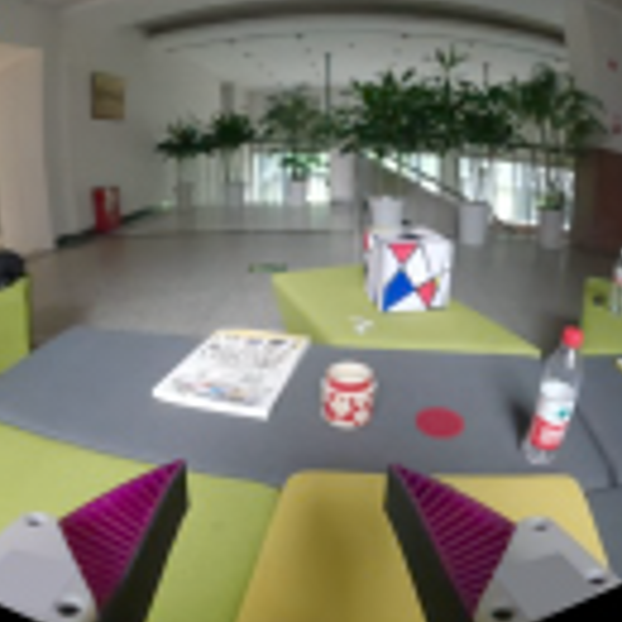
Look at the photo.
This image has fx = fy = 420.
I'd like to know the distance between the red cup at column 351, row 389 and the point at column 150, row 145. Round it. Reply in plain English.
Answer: Looks like 644 cm.
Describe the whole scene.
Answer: An open two-jaw gripper with purple ribbed pads faces a grey surface holding a booklet, a red and white patterned cup, a flat red disc and a clear plastic bottle. Green and yellow seating surrounds it, and a white box with coloured shapes sits on a green surface behind. Further back is a large indoor hall with tall potted plants and bright windows.
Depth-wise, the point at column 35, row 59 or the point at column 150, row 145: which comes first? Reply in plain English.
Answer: The point at column 35, row 59 is the nearer one.
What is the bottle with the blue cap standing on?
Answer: The bottle's cap is red, not blue, and it is standing on the grey surface.
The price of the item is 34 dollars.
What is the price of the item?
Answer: 34 dollars
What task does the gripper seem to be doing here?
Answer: It seems to be getting ready to pick up or move something on the grey surface, perhaps the cup.
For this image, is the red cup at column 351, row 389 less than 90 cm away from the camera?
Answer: yes
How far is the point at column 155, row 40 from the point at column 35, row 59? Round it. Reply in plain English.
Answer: I'd say 240 cm.
